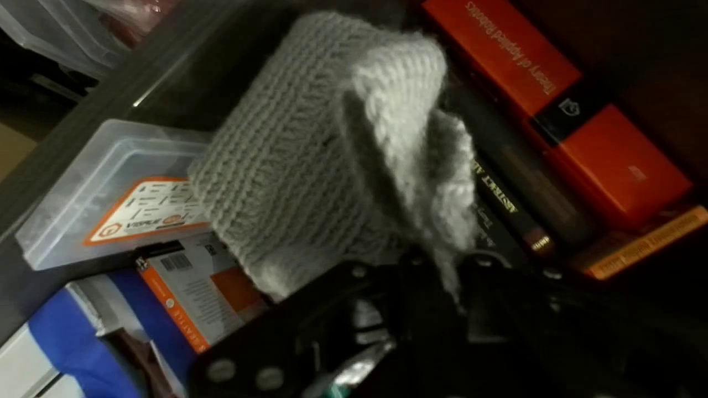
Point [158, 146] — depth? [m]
It's 0.21 m away.
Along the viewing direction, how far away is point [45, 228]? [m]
I'd estimate 0.21 m.
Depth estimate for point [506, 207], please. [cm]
Close to 33 cm.
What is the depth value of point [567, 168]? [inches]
It's roughly 12 in from the lens.
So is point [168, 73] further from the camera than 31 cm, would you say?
no
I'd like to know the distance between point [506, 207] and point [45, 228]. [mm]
Roughly 312 mm.
